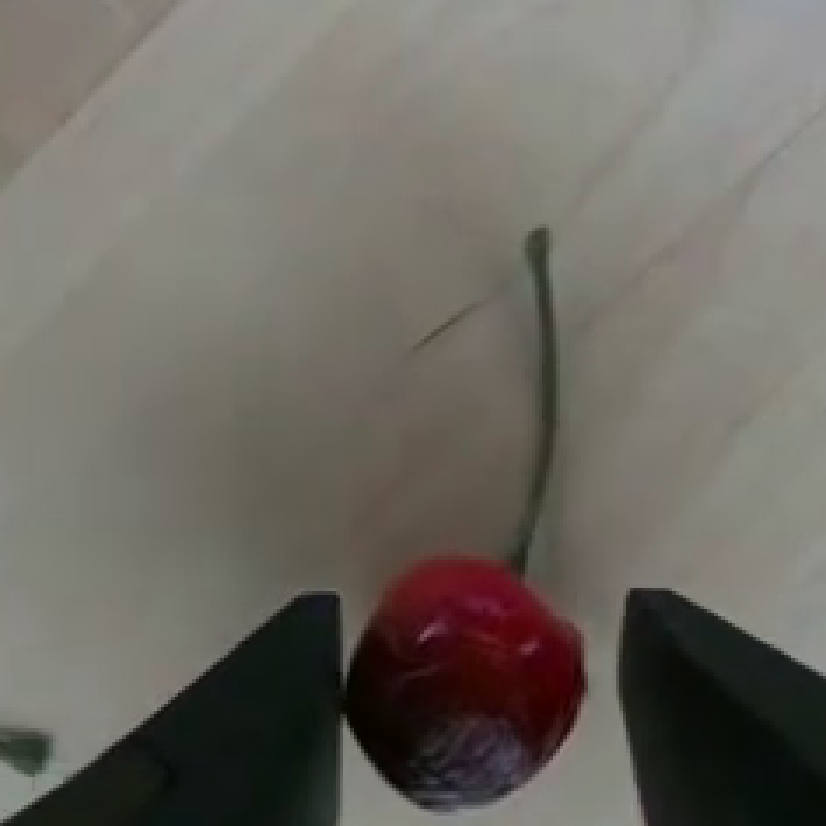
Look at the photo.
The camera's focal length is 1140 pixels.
Please state how far the green stem located at 19,747 has to travel left/right, up/down and forward/back, in directions relative to the camera, to get to the red berry located at 463,691.
A: 4.0cm left, then 0.8cm up, then 1.2cm back B: 4.0cm right, then 0.8cm up, then 1.2cm back
B
Based on the image, is the red berry less than 4.3cm across?
A: No B: Yes
B
